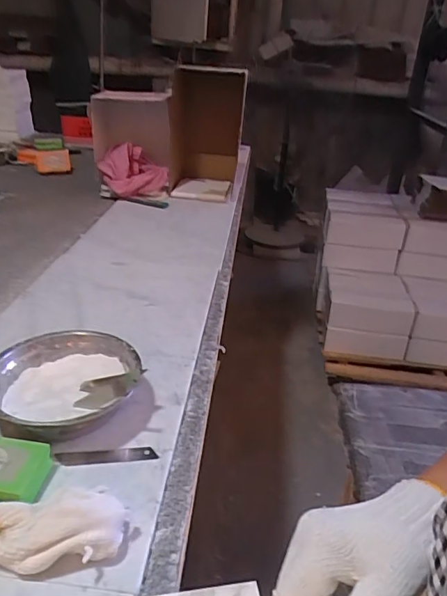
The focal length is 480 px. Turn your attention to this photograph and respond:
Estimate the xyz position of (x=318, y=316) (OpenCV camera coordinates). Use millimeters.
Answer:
(415, 81, 2086)

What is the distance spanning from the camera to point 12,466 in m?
0.428

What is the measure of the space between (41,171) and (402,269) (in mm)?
1436

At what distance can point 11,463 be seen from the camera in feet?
1.415

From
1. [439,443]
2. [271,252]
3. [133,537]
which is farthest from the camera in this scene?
[271,252]

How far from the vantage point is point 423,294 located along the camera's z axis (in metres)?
1.882

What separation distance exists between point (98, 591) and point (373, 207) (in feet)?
6.507

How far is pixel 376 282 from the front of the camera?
199.3cm

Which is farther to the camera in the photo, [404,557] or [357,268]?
[357,268]

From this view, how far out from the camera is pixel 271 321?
2.212 metres

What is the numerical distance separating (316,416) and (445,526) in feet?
4.880

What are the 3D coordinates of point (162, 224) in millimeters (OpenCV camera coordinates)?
(-136, -164, 1069)

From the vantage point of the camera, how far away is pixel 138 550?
0.401 meters

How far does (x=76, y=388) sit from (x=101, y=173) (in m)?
0.785

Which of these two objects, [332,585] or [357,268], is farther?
[357,268]

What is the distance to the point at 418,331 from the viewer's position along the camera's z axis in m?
1.753

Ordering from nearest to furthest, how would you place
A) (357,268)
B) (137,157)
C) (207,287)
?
1. (207,287)
2. (137,157)
3. (357,268)

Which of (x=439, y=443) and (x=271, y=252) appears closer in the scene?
(x=439, y=443)

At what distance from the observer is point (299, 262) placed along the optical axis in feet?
9.238

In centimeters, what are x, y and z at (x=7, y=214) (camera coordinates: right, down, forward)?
(-49.7, -19.1, 109.7)

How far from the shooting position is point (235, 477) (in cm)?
135.6

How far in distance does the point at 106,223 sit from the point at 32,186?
0.353 meters

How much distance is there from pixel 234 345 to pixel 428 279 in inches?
33.57
